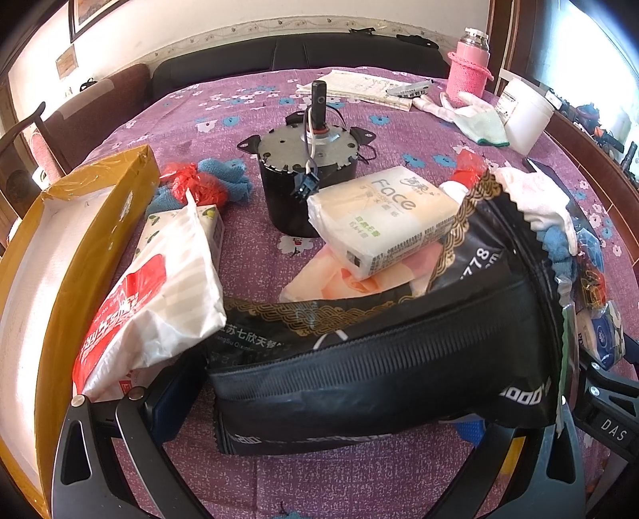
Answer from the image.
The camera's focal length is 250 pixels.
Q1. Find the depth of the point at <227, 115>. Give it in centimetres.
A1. 27.9cm

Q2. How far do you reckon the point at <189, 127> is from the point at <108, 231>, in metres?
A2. 0.225m

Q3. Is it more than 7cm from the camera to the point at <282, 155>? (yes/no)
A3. Yes

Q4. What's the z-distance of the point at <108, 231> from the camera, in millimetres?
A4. 123mm

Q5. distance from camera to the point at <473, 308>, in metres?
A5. 0.051m

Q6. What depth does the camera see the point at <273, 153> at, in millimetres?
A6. 118mm

